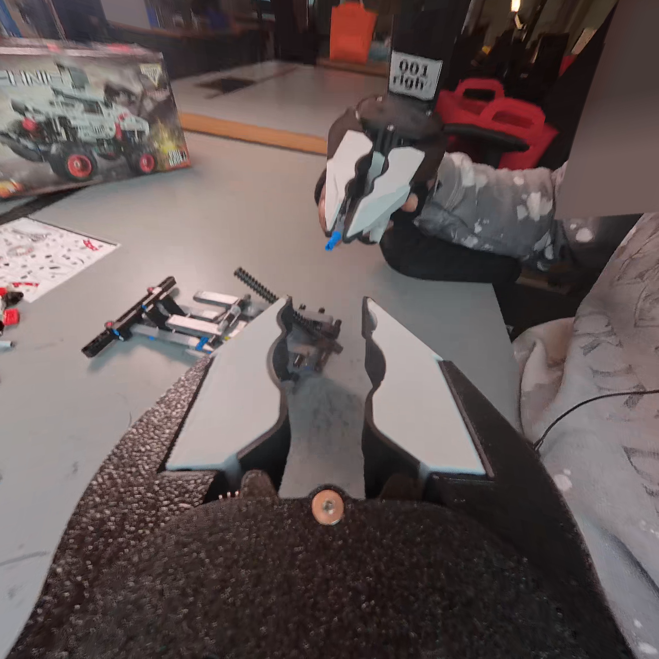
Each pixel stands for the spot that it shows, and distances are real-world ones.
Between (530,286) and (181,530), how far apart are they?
1.666 feet

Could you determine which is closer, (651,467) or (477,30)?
(651,467)

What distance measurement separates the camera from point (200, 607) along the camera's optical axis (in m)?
0.04

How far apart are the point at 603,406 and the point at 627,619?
0.363ft

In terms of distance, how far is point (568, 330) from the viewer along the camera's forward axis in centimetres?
29.4

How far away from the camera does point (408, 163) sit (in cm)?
20.8

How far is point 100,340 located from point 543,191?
48.4 centimetres

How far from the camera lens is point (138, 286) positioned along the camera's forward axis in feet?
0.93

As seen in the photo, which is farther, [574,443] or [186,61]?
[186,61]

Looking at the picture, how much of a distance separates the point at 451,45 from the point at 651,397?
0.27m

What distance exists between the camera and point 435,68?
0.21 metres

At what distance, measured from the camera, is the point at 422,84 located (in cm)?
22.5

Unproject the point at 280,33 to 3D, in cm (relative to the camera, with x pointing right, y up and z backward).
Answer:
(-53.9, 325.6, -304.4)

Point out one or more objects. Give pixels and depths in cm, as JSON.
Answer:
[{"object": "small blue pin", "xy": [331, 244], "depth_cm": 17.4}, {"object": "black coil spring", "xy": [255, 285], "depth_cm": 17.8}, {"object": "instruction sheet", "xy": [43, 256], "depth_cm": 29.6}, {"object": "grey table", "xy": [214, 199], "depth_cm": 42.1}, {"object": "lego box", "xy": [85, 117], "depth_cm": 36.3}, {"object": "partly built lego chassis", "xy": [171, 326], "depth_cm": 20.9}]

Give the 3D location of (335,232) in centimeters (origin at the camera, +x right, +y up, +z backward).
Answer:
(0.4, 6.4, -18.2)

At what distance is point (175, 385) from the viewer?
8.3 cm

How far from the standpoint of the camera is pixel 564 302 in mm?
416
